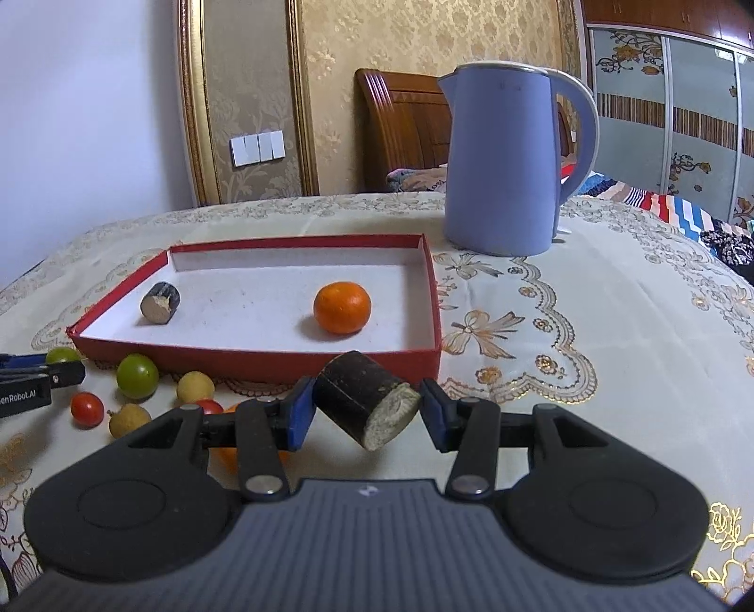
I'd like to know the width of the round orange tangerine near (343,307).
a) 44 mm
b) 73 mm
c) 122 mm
a
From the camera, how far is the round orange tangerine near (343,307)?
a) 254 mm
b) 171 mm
a
